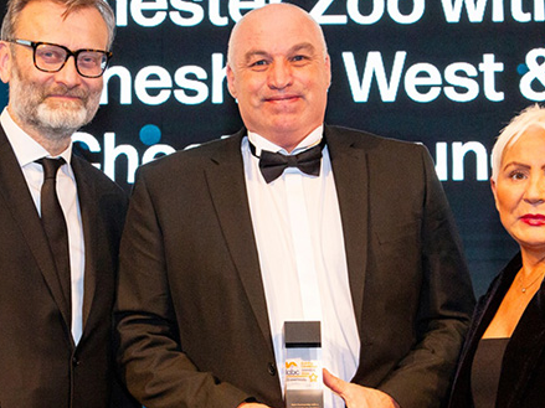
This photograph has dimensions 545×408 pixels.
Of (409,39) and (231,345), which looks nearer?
(231,345)

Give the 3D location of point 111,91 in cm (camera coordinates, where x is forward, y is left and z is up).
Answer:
(442, 82, 57)

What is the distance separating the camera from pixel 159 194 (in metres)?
2.76

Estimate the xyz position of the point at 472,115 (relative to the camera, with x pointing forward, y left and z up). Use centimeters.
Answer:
(438, -99, 44)

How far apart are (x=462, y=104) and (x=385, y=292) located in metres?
2.00

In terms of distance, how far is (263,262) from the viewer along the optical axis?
269cm

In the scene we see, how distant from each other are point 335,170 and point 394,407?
0.76 metres

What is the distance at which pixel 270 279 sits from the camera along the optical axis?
2.67m

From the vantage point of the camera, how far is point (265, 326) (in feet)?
8.34

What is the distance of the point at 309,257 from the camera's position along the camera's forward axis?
8.86 ft

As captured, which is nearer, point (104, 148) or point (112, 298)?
point (112, 298)

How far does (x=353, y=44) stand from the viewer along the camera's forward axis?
4446mm

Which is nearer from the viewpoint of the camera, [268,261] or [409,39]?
[268,261]

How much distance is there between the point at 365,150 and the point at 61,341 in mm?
1129

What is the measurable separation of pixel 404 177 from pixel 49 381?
1256mm

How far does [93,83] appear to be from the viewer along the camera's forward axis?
116 inches

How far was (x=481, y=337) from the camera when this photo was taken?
262cm

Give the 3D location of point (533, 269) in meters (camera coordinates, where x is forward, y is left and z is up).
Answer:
(2.66, -0.78, -0.20)

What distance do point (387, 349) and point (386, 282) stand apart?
0.65ft

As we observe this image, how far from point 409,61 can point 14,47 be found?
2.19m

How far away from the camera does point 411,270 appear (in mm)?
2693
